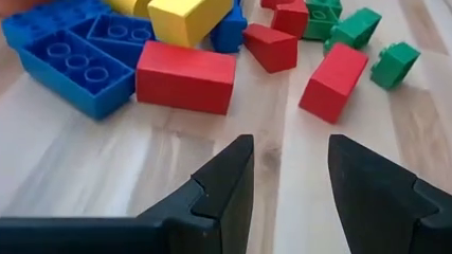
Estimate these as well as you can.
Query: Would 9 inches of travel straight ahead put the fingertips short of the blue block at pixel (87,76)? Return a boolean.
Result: False
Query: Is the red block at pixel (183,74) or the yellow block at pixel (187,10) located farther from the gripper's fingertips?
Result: The yellow block.
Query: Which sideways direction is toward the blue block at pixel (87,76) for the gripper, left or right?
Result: Left.
